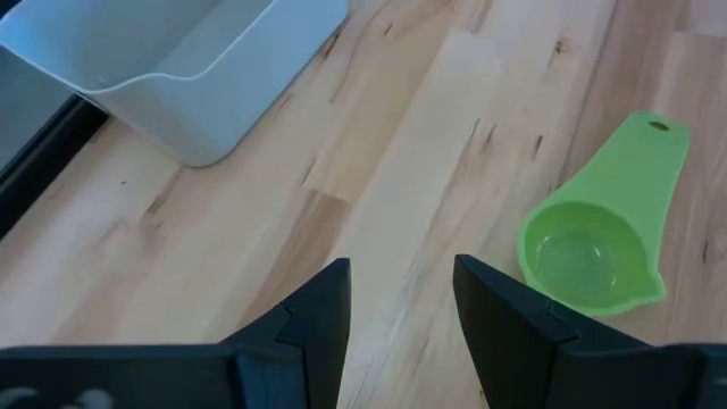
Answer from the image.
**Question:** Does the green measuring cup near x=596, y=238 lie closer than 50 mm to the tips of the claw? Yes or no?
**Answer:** No

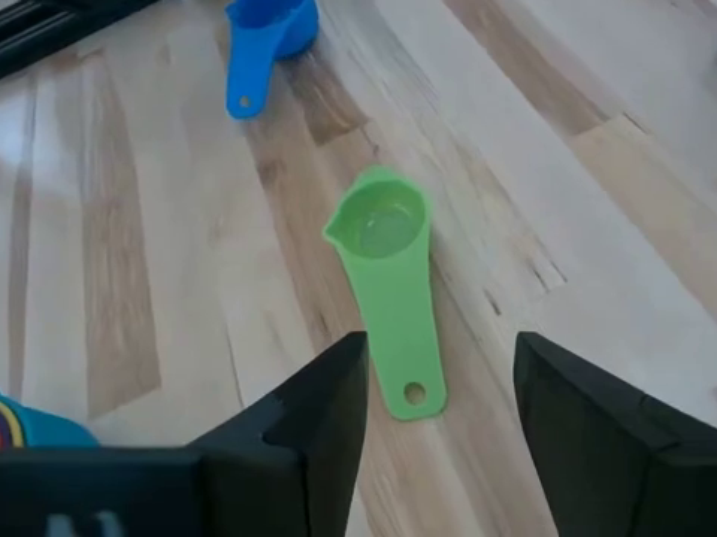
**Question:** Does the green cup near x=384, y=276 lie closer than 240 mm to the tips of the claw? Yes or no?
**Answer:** Yes

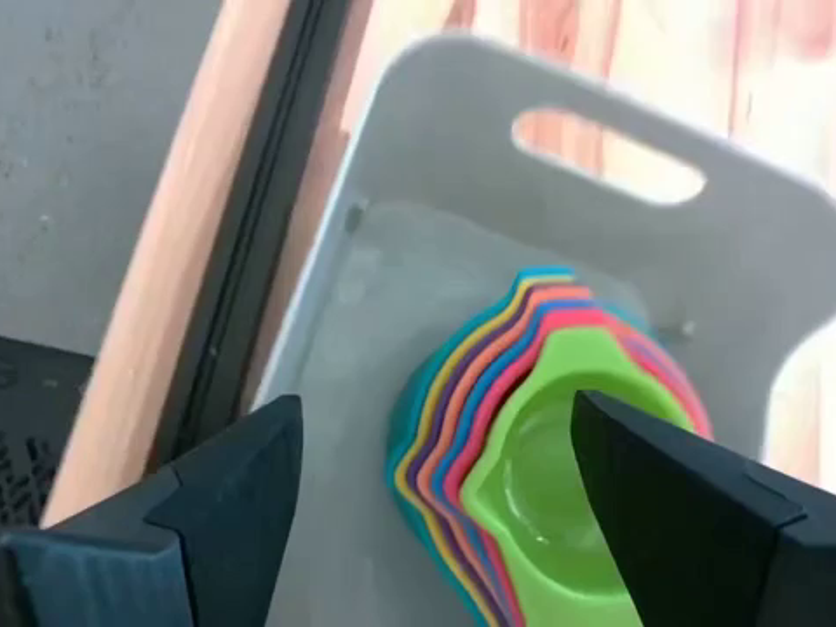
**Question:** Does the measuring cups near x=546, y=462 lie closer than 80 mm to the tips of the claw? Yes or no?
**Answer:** Yes

